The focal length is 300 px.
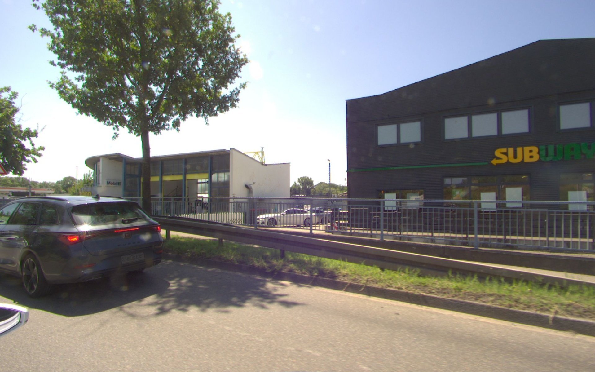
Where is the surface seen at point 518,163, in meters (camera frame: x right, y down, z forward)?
(9.84, -1.22, 13.55)

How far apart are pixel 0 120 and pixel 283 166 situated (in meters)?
23.6

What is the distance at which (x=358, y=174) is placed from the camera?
16933 millimetres

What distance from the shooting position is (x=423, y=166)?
15359mm

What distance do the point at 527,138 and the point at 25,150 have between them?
24783 millimetres

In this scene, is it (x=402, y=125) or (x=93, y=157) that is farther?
(x=93, y=157)

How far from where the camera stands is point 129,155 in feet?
99.7

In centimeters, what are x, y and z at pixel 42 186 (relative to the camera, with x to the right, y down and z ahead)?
(-5490, -100, 6543)

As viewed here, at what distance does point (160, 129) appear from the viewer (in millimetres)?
8995

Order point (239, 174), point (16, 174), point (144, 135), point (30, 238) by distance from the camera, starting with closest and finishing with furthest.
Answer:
1. point (30, 238)
2. point (144, 135)
3. point (16, 174)
4. point (239, 174)

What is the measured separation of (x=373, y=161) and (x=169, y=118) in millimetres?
10920

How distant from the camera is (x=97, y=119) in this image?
10124 millimetres

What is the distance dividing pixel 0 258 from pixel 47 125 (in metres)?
15.5

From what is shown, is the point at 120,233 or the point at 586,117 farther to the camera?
the point at 586,117

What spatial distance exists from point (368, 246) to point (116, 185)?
3102cm

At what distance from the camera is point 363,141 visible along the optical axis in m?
16.9

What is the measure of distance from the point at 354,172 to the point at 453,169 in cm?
495

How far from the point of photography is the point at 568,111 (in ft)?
42.9

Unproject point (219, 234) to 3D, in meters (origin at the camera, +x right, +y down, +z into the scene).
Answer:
(-1.78, 0.94, 6.89)

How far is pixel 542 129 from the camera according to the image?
13.3 meters

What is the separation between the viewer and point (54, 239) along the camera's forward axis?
4.29 meters

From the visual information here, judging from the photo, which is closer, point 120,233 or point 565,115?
point 120,233

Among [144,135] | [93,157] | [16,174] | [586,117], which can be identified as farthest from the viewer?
[93,157]
